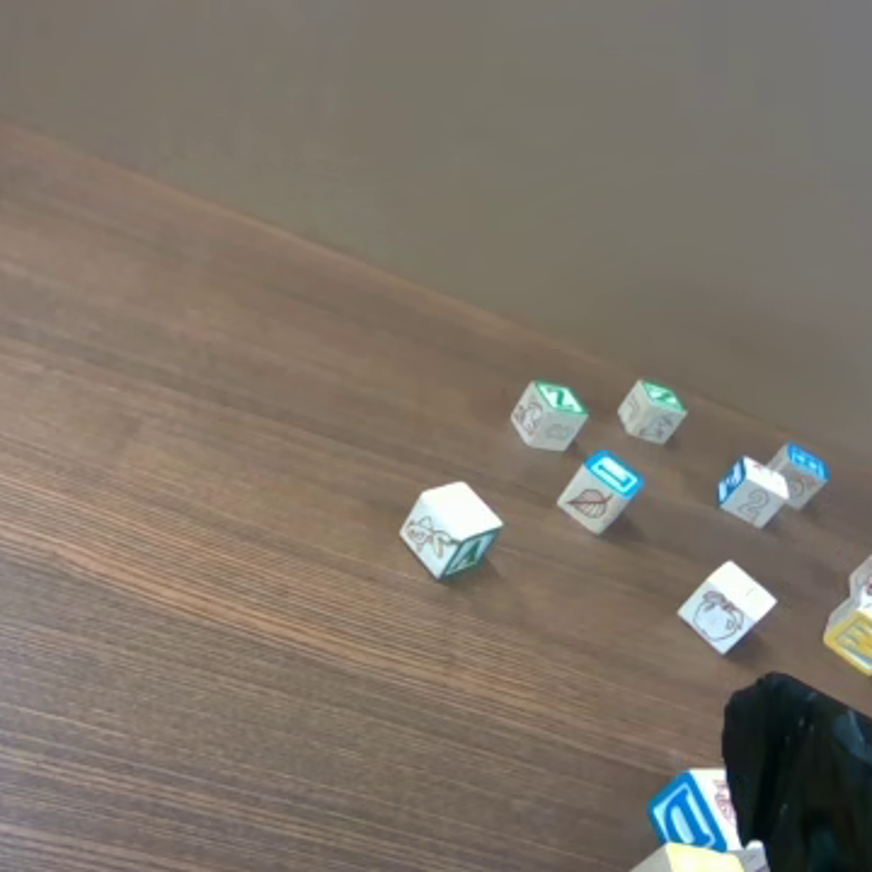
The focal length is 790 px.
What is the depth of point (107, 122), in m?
0.573
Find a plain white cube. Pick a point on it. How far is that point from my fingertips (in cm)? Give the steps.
Where the fingertips would meet: pixel (360, 716), depth ~ 9.5 cm
Plain white cube: pixel (730, 604), depth ~ 39.2 cm
Forward = object depth - fingertip depth = 39.2 - 9.5 = 29.7 cm
Right of the fingertips ~ 18.2 cm
Down from the fingertips ~ 4.9 cm
Straight-line distance = sqrt(forward**2 + right**2 + down**2) = sqrt(29.7**2 + 18.2**2 + 4.9**2) = 35.2 cm
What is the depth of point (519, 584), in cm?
38.3
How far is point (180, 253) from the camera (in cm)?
51.9
